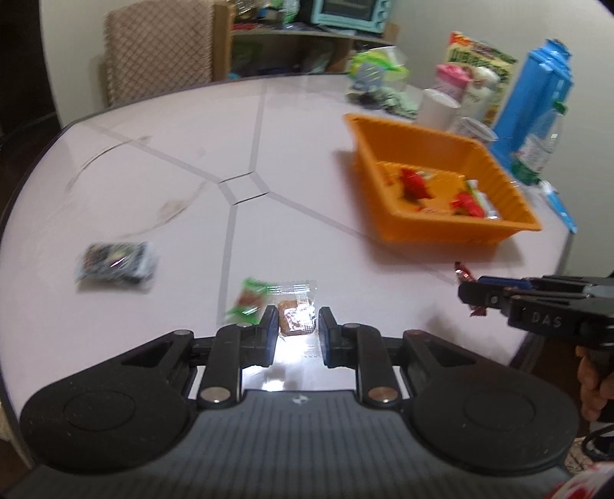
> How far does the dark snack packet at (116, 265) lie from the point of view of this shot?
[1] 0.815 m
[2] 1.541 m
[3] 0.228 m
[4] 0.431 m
3
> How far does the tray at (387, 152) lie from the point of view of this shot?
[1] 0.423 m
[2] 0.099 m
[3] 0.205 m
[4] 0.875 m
1
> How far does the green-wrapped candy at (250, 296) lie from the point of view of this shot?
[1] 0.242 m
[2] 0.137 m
1
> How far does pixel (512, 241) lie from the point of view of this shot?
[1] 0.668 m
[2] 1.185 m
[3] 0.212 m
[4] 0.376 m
4
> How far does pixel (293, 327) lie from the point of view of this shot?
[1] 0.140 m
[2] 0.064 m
1
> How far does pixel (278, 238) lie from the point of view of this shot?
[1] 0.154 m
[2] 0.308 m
2
